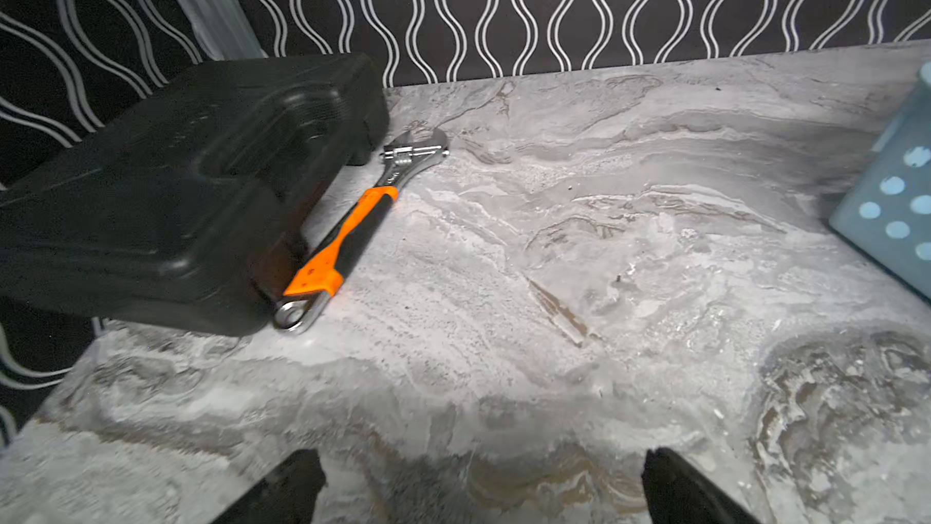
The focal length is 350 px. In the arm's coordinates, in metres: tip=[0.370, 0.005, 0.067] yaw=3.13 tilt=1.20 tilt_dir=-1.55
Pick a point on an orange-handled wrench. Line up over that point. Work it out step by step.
Orange-handled wrench: pixel (330, 265)
Spot straight below the gripper: (499, 514)
Gap right in the picture ≈ -0.099 m
Gap up in the picture ≈ 0.122 m
Picture right, in the arm's axes = (cos(yaw), sin(yaw)) = (cos(3.13), sin(3.13)) = (-1.000, 0.012)
Picture up, in the arm's axes = (-sin(yaw), cos(yaw)) = (-0.012, -1.000)
Move = gap right × picture right + gap up × picture up = -0.099 × (-1.000, 0.012) + 0.122 × (-0.012, -1.000) = (0.098, -0.123) m
New position = tip + move = (0.370, 0.005) + (0.098, -0.123) = (0.468, -0.118) m
Length of the move = √(0.098² + (-0.123)²) = 0.157 m
Already lined up (within 0.02 m)? 0.157 ≥ 0.02, so no
